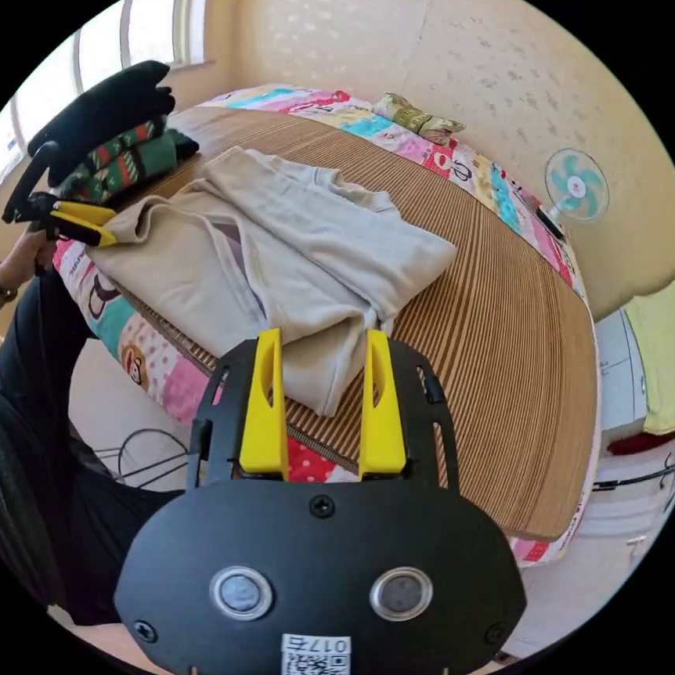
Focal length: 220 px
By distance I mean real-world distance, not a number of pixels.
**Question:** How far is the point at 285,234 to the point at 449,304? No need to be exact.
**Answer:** 297 mm

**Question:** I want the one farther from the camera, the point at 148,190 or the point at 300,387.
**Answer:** The point at 148,190

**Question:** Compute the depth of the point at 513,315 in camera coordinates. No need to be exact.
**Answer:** 399 mm

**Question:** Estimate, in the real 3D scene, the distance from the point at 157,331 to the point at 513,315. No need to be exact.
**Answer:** 653 mm

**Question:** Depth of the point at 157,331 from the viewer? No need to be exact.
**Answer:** 229 mm

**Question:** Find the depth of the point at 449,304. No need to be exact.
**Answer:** 359 mm

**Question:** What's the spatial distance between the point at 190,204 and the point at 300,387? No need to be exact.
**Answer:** 388 mm

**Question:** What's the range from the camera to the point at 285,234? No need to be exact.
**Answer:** 307 mm

